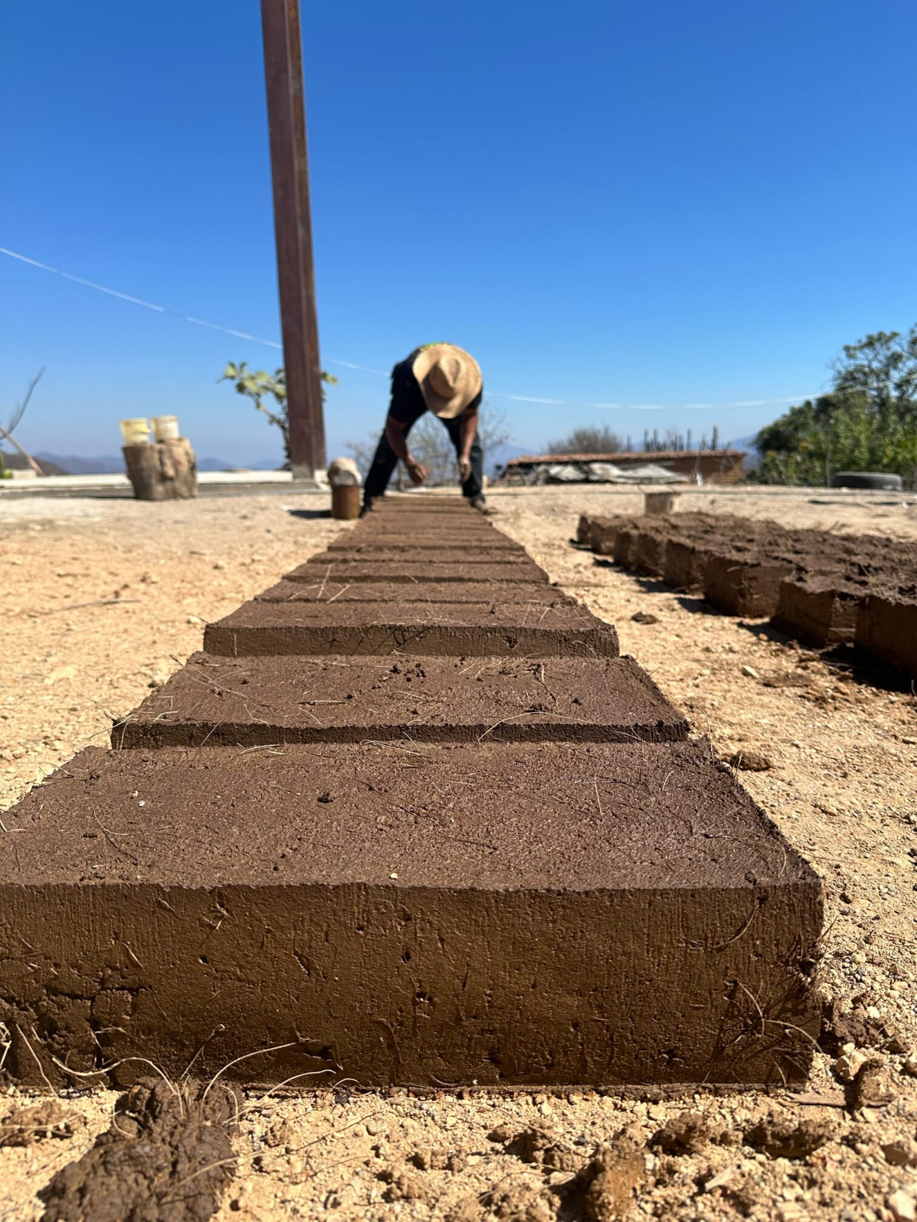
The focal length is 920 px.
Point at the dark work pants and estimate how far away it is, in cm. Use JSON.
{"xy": [390, 462], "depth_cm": 481.1}
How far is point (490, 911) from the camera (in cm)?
133.5
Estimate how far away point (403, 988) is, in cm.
135.5
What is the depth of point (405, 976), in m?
1.350
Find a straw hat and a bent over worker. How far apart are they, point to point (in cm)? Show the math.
Straw hat: pixel (446, 379), depth ≈ 422.3 cm
Bent over worker: pixel (446, 401), depth ≈ 435.3 cm
Gap across the image ≈ 7.2 cm
Depth gap = 435.3 − 422.3 = 13.0 cm
Straight-line distance = √(gap across the image² + depth gap²) = √(7.2² + 13.0²) = 14.9 cm
